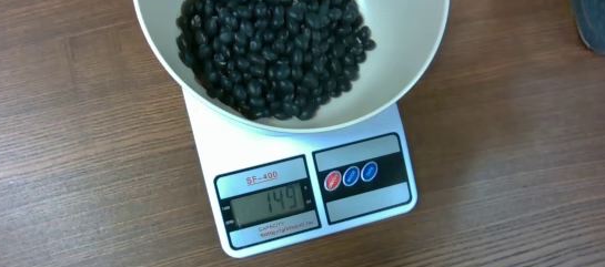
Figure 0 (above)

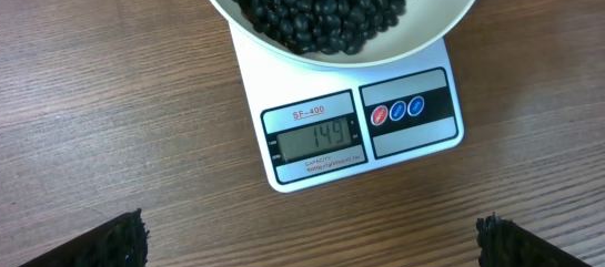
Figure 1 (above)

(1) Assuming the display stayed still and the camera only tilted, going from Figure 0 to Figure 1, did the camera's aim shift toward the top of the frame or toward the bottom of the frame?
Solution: Toward the bottom of the frame.
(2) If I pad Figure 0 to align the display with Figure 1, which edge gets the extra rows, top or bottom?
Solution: Bottom.
